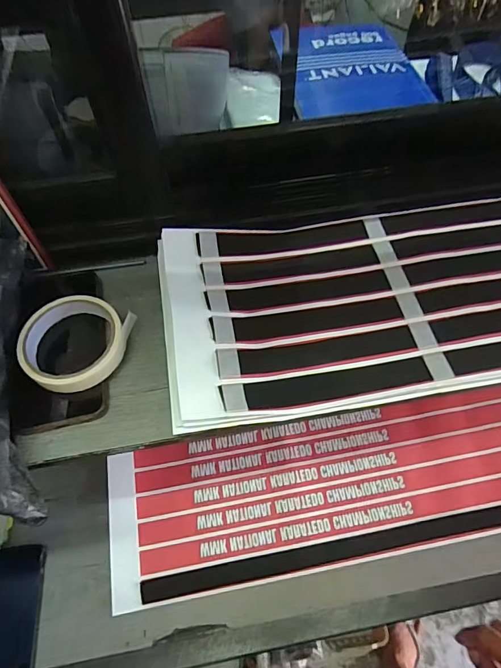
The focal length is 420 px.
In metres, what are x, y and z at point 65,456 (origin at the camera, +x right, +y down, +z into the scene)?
(-0.157, 0.104, 0.355)

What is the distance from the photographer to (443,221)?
1.635 feet

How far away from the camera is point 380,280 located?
433 mm

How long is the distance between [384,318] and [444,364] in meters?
0.07

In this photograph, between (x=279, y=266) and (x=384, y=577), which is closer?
(x=279, y=266)

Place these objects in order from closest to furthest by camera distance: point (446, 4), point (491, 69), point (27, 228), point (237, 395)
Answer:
point (237, 395) → point (27, 228) → point (491, 69) → point (446, 4)

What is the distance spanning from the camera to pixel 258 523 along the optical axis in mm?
595

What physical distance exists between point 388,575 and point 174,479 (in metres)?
0.33

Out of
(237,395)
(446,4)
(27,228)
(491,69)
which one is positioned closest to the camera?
(237,395)

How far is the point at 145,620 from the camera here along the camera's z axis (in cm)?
54.1

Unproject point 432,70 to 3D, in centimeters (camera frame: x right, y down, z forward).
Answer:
(25.4, -36.7, 58.4)

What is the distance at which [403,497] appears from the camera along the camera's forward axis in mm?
605

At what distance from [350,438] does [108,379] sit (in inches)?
15.73

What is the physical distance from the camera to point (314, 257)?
0.46m

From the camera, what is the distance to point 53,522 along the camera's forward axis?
587 mm

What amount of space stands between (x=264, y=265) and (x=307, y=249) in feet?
0.17

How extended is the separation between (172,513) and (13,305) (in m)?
0.37

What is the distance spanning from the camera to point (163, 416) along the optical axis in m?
0.37

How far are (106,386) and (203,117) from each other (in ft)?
1.23

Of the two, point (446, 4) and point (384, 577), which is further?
point (446, 4)

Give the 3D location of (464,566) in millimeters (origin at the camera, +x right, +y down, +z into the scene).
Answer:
(292, 316, 570)

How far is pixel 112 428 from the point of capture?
36.5 centimetres

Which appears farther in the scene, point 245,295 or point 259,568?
point 259,568
